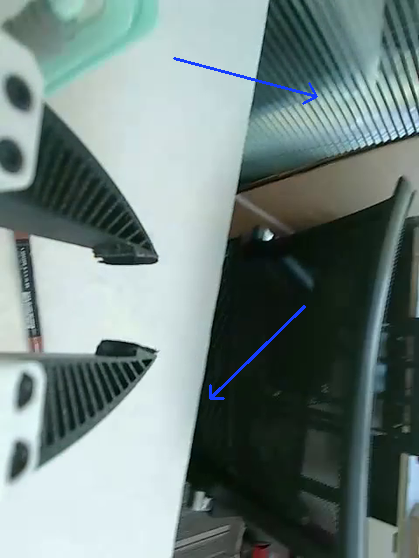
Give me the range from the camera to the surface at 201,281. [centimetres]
47.7
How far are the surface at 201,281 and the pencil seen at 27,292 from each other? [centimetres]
21.1
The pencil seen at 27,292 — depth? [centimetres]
31.7
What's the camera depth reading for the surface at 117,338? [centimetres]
38.4
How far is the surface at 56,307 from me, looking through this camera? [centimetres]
33.6
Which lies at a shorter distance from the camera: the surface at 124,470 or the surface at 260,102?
surface at 124,470
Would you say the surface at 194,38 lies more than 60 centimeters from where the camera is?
nope
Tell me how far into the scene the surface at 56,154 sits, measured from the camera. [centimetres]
8.8
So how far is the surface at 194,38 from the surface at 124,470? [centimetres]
48.3
